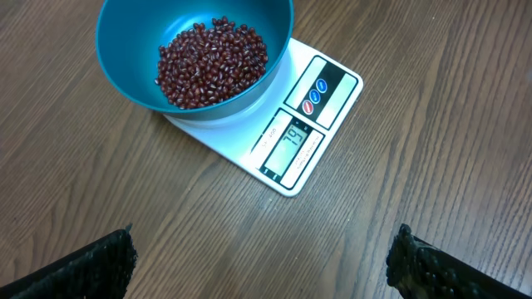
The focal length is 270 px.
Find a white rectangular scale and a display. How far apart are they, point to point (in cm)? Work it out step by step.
White rectangular scale: at (272, 138), depth ≈ 27.6 cm
Display: at (293, 139), depth ≈ 27.6 cm
Offset in the image plane ≈ 2.1 cm
Depth offset = 27.6 - 27.6 = 0.0 cm
Distance = √(offset in the image plane² + depth offset²) = √(2.1² + 0.0²) = 2.1 cm
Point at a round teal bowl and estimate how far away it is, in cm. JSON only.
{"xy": [141, 24], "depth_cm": 26.7}
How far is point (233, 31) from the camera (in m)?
0.281
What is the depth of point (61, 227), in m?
0.291
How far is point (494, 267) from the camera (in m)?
0.248
